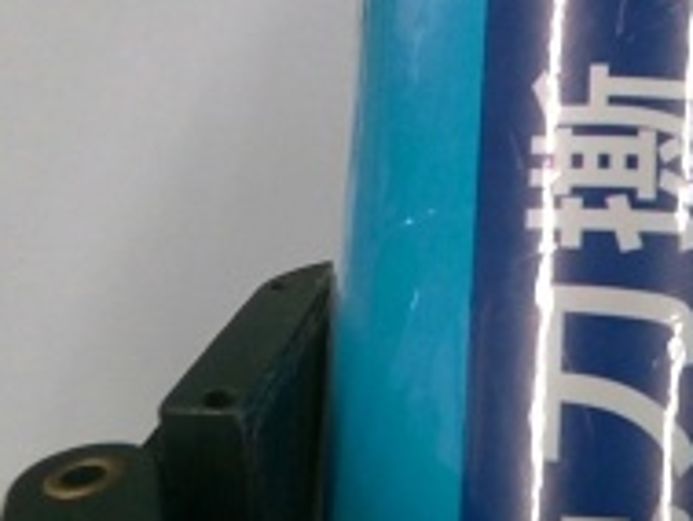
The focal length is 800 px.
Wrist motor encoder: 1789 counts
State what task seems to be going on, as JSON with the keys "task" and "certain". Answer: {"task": "approaching or handling a shiny packaged item with a gripper", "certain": false}
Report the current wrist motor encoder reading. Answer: 1789 counts
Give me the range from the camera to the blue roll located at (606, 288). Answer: 65 millimetres
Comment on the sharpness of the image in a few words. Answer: Slightly blurry and low-resolution.
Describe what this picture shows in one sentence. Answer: A dark gripper-like part with small holes sits beside a shiny blue and navy package with large white characters, against a plain pale grey background.
